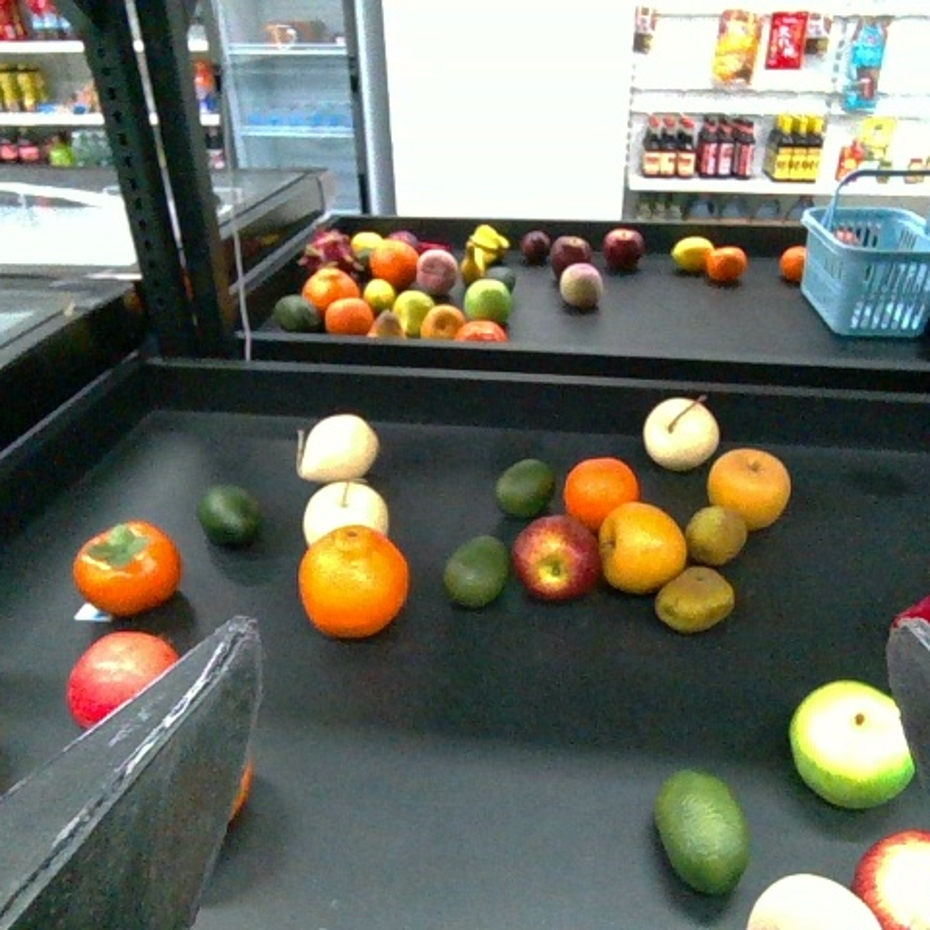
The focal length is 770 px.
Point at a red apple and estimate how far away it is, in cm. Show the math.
Location: (555, 553)
Edges: (512, 558), (599, 558)
Apparent span = 599 - 512 = 87 px
Actual span ≈ 8.1 cm
Depth = focal length * actual span / apparent span = 770 * 8.1 / 87 = 71.7 cm
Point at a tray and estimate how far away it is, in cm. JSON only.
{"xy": [464, 766], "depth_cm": 57.7}
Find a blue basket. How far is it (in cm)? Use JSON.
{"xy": [874, 285], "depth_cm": 124.5}
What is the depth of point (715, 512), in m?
0.777
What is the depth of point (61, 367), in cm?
98.1
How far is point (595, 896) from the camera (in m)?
0.491
